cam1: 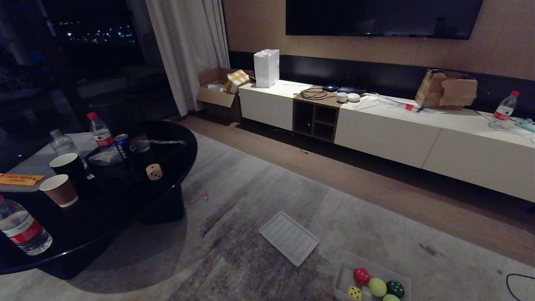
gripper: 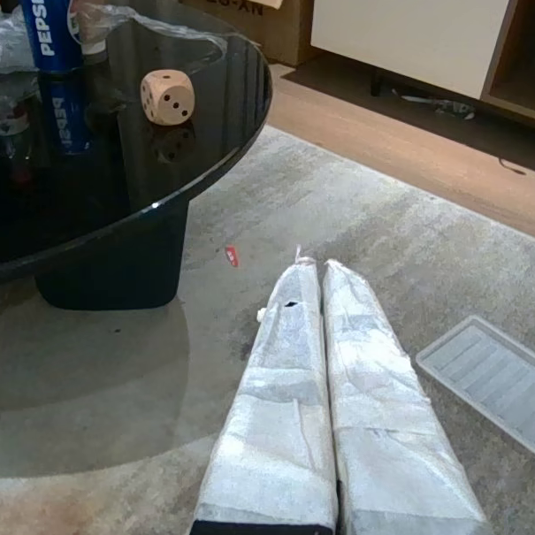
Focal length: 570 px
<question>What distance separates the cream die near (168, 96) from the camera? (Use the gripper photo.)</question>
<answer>63.1cm.</answer>
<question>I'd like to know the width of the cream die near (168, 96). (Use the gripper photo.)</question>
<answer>6.2cm.</answer>
